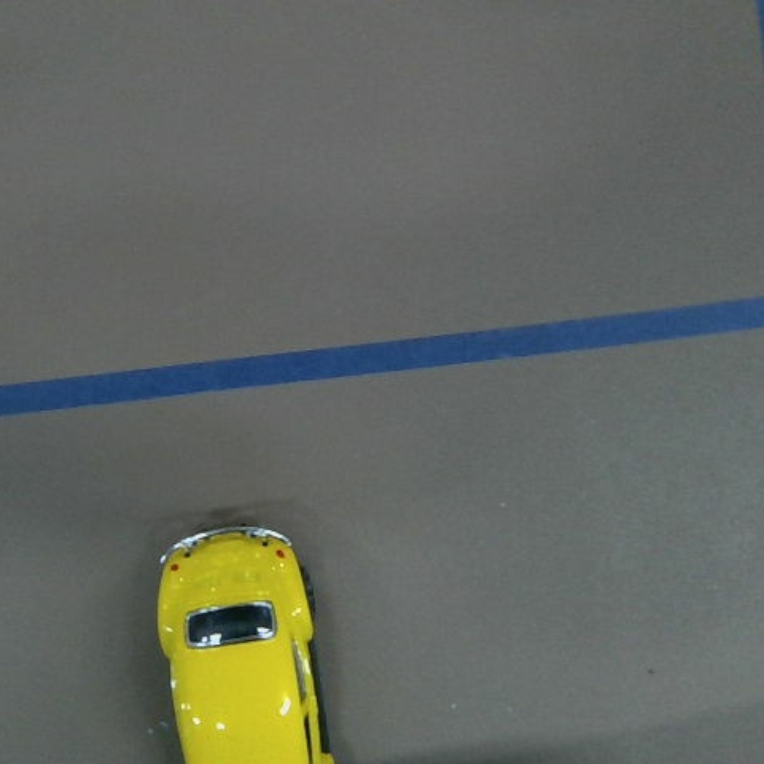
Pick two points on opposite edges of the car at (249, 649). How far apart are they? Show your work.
True span ≈ 4.2 cm
Edge pixels: (170, 661), (313, 641)
Span in pixels = sqrt((313 - 170)^2 + (661 - 641)^2) = 144 px
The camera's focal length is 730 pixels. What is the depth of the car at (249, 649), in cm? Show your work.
Distance from the camera = focal length * true span / span in pixels = 730 * 4.2 / 144 = 21.3 cm
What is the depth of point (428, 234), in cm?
24.0
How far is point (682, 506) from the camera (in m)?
0.24
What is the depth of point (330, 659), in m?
0.24
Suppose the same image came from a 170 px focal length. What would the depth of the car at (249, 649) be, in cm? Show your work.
Distance from the camera = focal length * true span / span in pixels = 170 * 4.2 / 144 = 5.0 cm
